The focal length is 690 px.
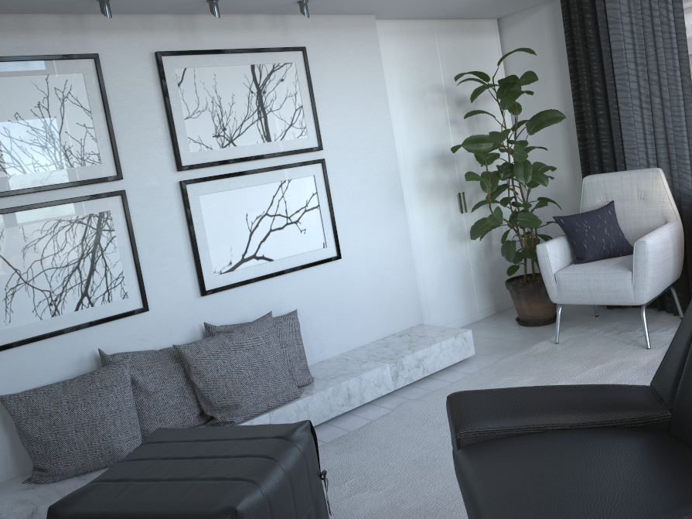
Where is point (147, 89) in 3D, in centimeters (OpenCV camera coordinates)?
(-86, -73, 293)

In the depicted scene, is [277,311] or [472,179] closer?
[277,311]

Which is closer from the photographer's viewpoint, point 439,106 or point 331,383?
point 331,383

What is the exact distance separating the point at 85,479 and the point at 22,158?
1.22 meters

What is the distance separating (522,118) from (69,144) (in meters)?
2.91

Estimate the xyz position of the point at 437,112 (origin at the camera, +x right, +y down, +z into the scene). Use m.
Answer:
(0.55, -0.89, 4.12)

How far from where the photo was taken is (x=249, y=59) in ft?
10.5

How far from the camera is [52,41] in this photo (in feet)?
8.85

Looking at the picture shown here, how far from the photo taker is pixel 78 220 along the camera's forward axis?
276 cm

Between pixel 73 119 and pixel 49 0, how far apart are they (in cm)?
46

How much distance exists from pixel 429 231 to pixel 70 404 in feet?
7.40

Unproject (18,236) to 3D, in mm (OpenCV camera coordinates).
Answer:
(-1249, -89, 2623)

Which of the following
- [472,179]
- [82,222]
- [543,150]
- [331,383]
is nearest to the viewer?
[82,222]

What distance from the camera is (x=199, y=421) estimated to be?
2.83 metres

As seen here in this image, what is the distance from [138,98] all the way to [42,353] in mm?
1111

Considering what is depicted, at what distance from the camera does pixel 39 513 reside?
2.34 m

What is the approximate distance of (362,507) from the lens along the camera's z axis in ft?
7.44

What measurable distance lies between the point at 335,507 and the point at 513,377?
1.27m

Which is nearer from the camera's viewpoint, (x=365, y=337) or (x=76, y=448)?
(x=76, y=448)

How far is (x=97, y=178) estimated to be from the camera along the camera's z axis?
9.16 feet

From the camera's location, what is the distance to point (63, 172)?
2715mm

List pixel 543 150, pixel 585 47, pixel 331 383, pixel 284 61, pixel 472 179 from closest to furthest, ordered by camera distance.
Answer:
pixel 331 383, pixel 284 61, pixel 472 179, pixel 585 47, pixel 543 150

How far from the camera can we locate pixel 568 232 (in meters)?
3.65
